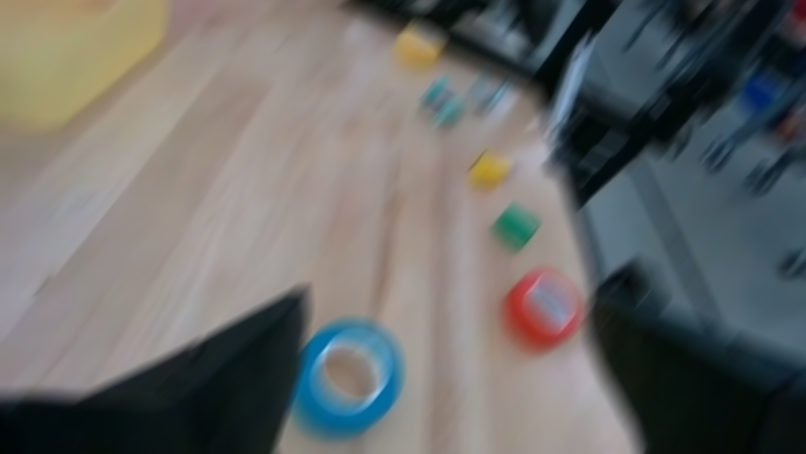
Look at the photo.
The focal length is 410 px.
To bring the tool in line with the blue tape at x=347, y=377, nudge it left.
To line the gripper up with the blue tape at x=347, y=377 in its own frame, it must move 12 cm down.
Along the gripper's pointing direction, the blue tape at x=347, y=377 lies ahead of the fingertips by 11 cm.
